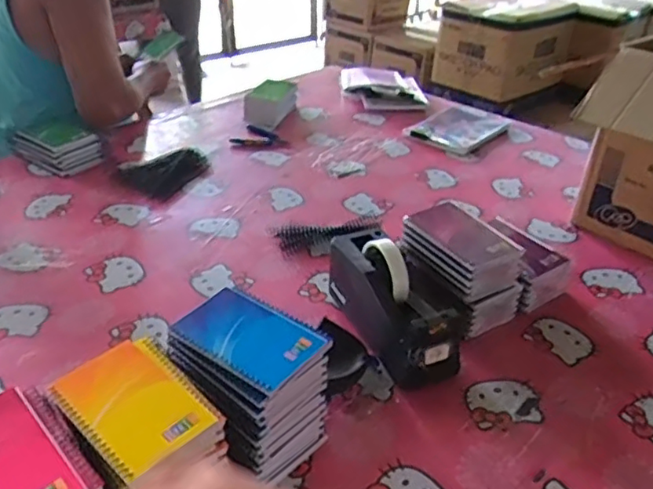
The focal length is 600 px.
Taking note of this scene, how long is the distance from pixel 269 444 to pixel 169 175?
2.198ft

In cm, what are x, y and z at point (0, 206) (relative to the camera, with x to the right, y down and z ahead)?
(-53.6, -6.2, 98.3)

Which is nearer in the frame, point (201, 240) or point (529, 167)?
point (201, 240)

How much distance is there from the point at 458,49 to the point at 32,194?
169.1 centimetres

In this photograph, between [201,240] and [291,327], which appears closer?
[291,327]

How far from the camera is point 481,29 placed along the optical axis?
2167 mm

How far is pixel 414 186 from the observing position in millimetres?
1097

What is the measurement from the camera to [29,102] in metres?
1.254

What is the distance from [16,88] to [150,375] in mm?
981

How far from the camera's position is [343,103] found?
1.487 meters

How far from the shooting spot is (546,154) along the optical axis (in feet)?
3.972

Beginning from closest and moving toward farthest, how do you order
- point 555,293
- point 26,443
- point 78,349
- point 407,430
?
point 26,443
point 407,430
point 78,349
point 555,293

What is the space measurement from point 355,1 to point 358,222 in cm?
189.9

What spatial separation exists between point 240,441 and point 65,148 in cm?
74.5

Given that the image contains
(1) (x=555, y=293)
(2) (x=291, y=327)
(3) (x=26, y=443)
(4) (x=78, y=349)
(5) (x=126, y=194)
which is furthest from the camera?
(5) (x=126, y=194)

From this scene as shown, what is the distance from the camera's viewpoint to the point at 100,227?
941 millimetres

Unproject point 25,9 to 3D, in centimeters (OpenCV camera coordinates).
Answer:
(-58.1, -45.5, 115.5)

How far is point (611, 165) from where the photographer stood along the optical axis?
89.6 cm

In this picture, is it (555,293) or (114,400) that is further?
(555,293)

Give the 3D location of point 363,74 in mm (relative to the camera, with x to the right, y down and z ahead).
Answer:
(110, -504, 1764)

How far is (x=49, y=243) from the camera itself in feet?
2.948

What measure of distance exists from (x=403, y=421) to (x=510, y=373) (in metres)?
0.155

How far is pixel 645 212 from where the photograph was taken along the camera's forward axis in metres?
0.883
